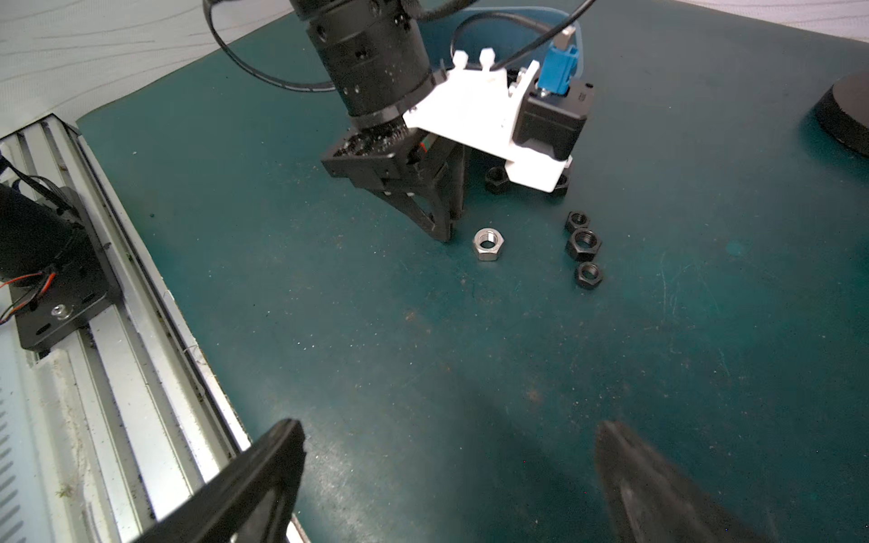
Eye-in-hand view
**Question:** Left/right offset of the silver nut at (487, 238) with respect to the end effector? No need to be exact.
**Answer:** right 0.04 m

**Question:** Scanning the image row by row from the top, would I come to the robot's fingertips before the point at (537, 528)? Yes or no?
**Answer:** yes

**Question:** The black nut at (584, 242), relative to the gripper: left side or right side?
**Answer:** right

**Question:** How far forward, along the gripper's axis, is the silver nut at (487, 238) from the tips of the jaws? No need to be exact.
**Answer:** 0.19 m

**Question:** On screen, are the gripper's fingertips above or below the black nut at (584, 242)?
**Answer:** below

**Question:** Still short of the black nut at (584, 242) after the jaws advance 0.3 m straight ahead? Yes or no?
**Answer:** no

